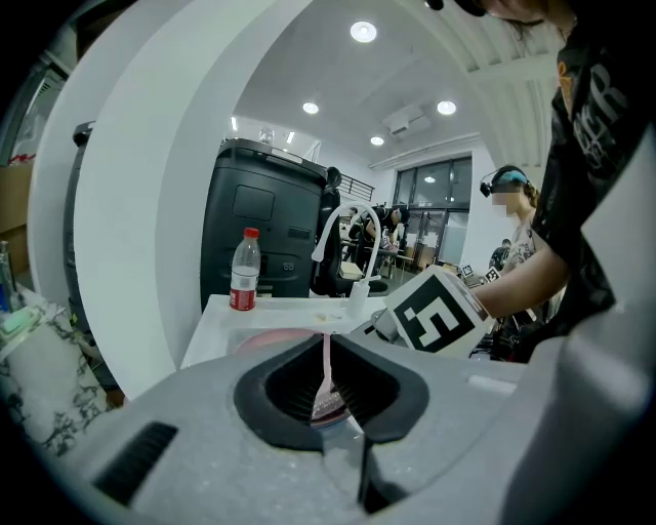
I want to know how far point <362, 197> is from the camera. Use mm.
6102 mm
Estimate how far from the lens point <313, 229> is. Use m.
0.75 m
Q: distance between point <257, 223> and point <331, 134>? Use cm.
588 cm
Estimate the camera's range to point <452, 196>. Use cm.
377 cm
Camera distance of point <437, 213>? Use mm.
4226 mm
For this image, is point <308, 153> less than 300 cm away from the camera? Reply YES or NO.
NO
